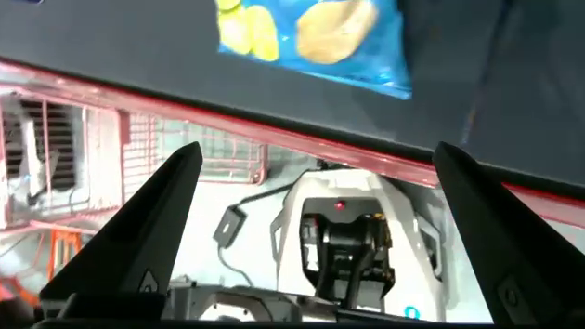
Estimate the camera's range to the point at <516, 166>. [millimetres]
188 millimetres

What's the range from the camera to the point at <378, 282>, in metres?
1.042 metres

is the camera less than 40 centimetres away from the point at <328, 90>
yep

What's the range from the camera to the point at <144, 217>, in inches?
3.3 inches

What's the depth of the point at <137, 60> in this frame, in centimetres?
33.7 centimetres

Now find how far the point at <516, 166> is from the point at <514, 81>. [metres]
0.054 metres

